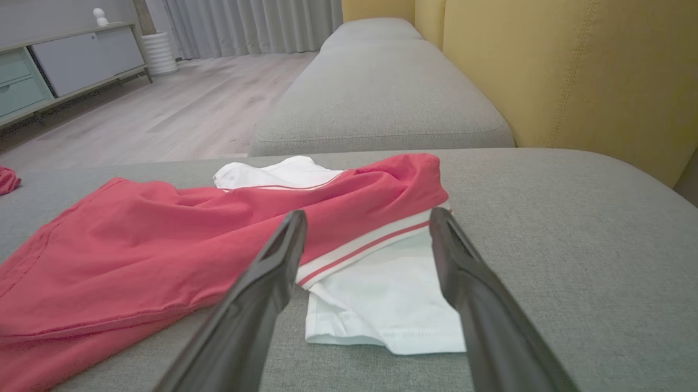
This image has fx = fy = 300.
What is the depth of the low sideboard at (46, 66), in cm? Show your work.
Real size ≈ 37.1 cm
Endpoints: (38, 40), (58, 103)
Apparent size = √((58 - 38)² + (103 - 40)²) = 66 px
Distance = focal length × real size / apparent size = 300 × 37.1 / 66 = 168.6 cm
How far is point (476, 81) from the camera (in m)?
0.906
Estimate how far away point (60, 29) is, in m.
2.132
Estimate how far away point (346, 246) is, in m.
0.252
